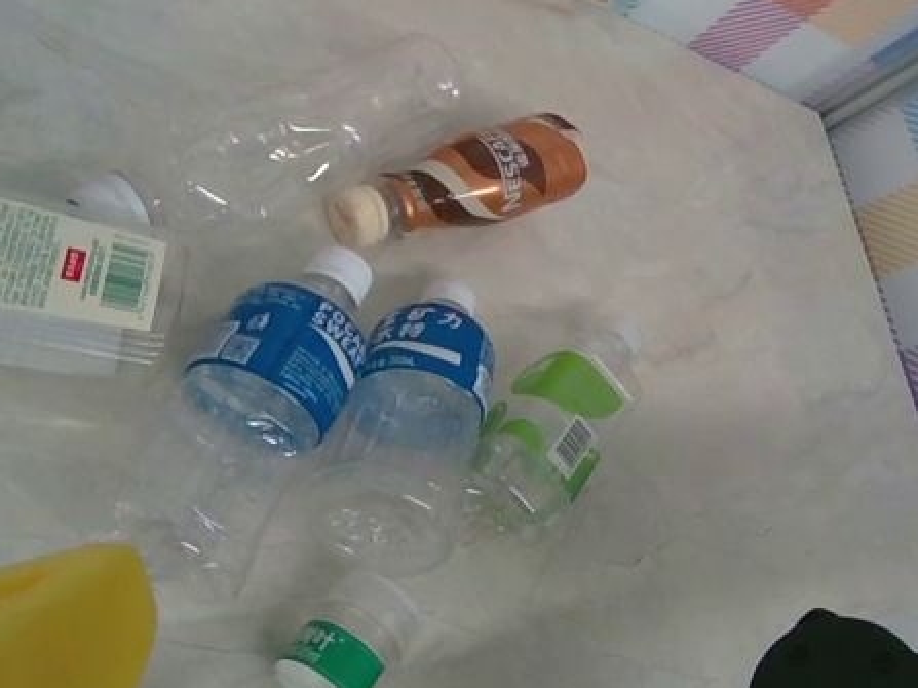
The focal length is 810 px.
Prompt: Moving the green-capped bottle at (323,670) horizontally to reach the white-labelled bottle at (25,270): right or left? Format: JSON
Response: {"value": "left"}

Prompt: Which way in the image, up or down, should the robot move the white-labelled bottle at (25,270) to put it at the green-capped bottle at (323,670)? Format: JSON
Response: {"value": "down"}

